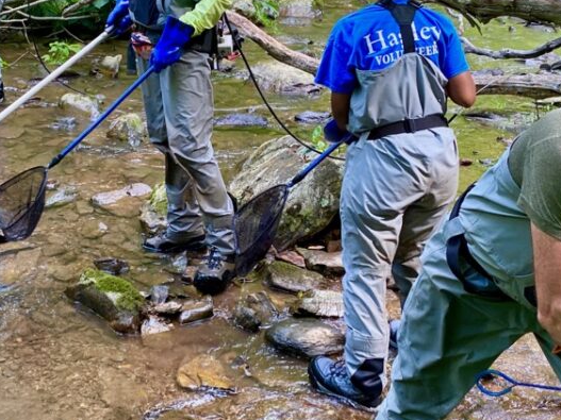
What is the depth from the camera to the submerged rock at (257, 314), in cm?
453.5
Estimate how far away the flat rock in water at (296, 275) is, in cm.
497.3
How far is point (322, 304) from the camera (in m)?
4.555
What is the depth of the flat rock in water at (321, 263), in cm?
512.1
